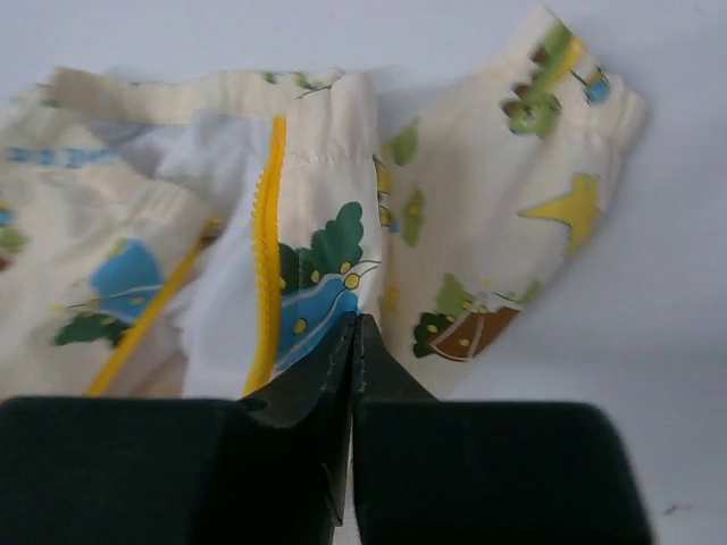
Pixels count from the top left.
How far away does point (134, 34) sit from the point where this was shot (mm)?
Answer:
The depth is 310 mm.
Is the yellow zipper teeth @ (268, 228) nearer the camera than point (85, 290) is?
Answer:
Yes
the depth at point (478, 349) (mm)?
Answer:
That's 208 mm.
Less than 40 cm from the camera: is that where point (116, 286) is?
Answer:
Yes
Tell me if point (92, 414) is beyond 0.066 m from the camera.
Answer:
No
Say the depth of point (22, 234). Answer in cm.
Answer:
25.6 cm.
